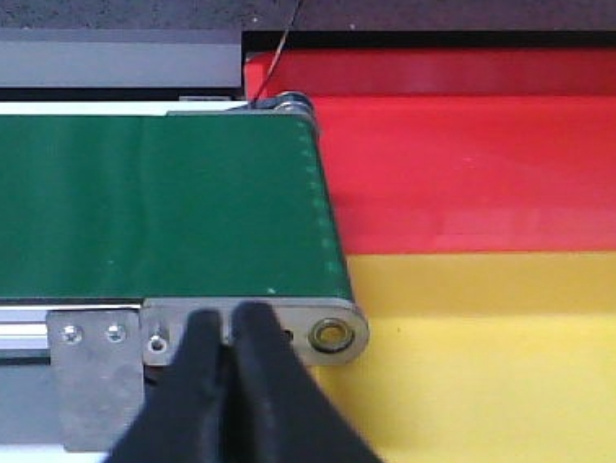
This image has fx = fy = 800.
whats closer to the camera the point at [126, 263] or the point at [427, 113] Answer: point at [126, 263]
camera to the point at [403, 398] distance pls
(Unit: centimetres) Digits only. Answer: 34.9
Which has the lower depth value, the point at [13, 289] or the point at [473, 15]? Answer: point at [13, 289]
